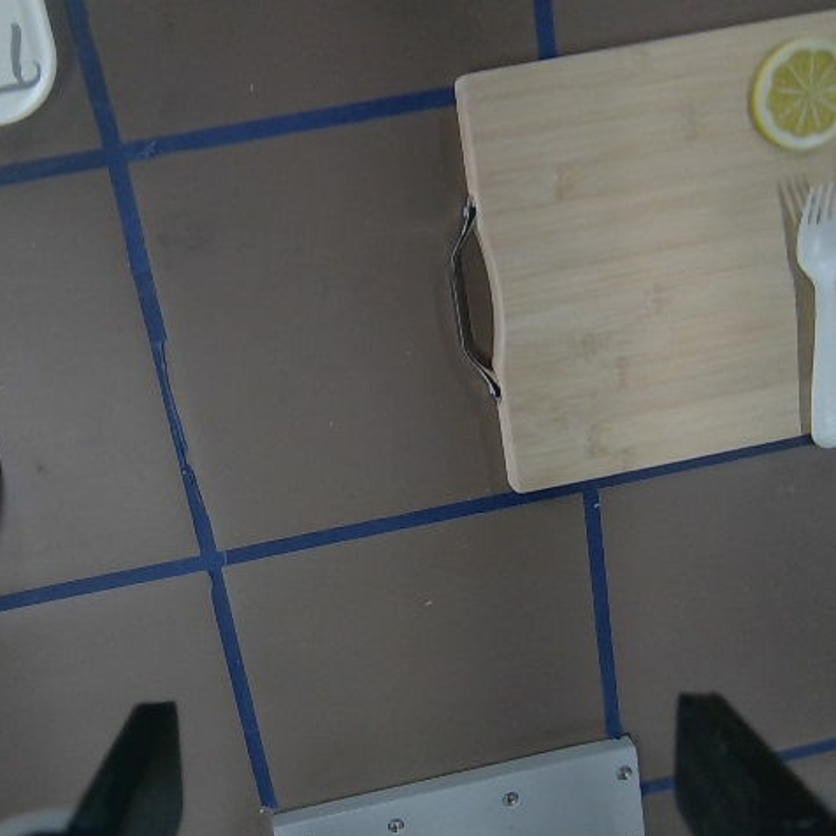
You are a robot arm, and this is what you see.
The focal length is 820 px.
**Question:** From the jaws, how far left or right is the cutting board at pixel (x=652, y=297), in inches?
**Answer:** My estimate is 6.0 inches to the right.

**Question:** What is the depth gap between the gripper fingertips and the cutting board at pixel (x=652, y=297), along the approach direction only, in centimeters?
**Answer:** Around 31.8 centimeters to go.

